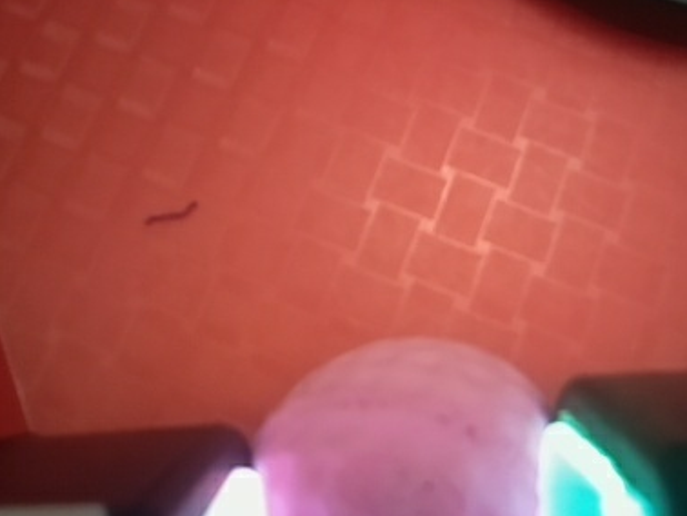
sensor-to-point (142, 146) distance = 8.9 cm
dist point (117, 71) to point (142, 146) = 1.3 cm
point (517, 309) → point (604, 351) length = 1.3 cm
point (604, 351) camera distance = 8.0 cm
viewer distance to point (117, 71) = 9.1 cm
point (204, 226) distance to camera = 8.6 cm
